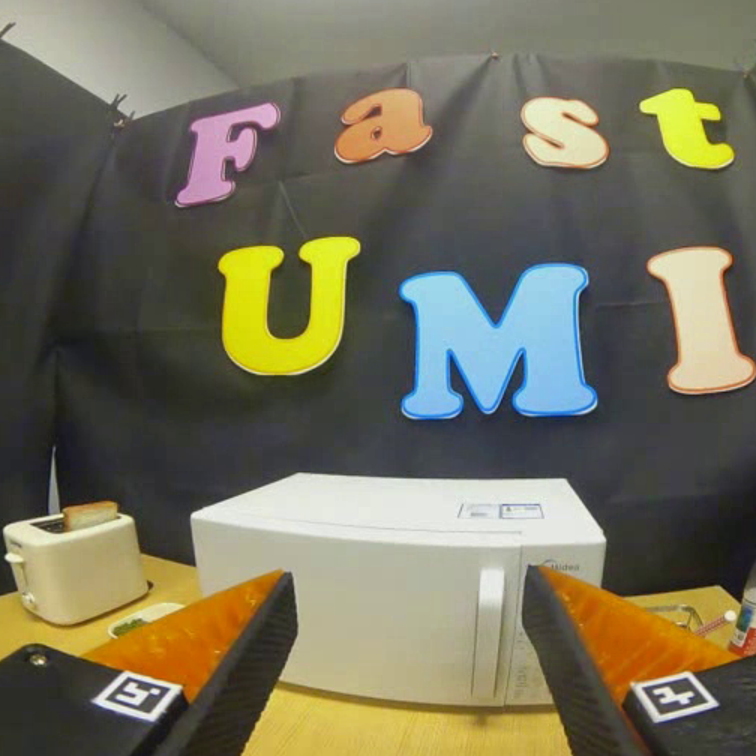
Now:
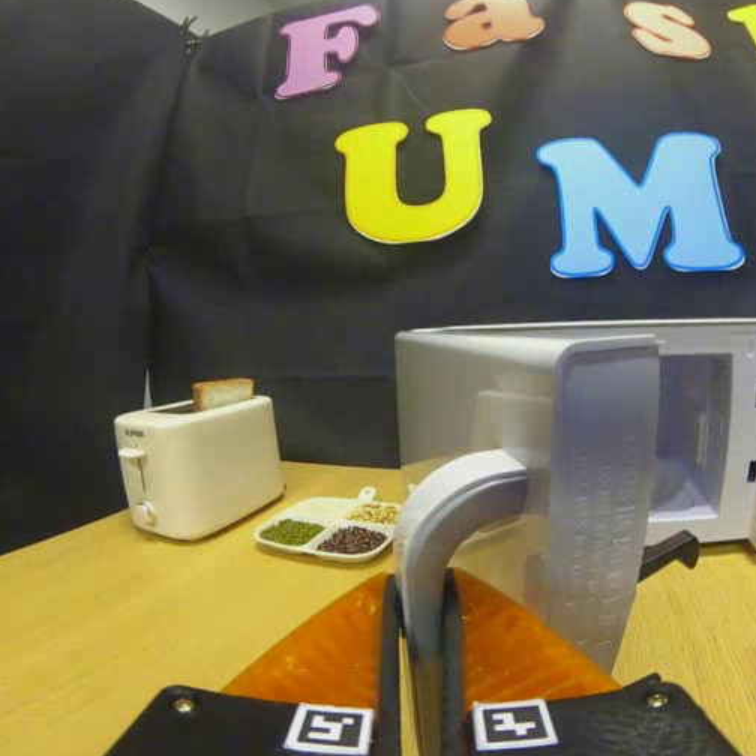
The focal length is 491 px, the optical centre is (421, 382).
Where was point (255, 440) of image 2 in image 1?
[117, 555]
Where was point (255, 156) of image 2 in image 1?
[152, 267]
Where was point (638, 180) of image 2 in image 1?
[495, 319]
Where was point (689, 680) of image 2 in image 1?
out of view
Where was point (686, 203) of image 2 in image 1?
[542, 344]
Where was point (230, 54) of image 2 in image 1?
[144, 147]
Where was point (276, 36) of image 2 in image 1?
[186, 133]
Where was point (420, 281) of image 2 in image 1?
[283, 411]
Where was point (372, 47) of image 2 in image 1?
[269, 153]
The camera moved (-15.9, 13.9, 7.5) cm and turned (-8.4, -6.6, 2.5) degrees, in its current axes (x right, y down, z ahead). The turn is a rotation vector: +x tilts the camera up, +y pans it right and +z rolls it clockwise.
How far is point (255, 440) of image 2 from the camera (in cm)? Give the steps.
Same point in image 1: (117, 555)
Lens distortion: too large to triangulate
Depth ≈ 59.6 cm
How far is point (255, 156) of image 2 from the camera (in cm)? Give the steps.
Same point in image 1: (152, 267)
Lens distortion: too large to triangulate
Depth ≈ 91.8 cm
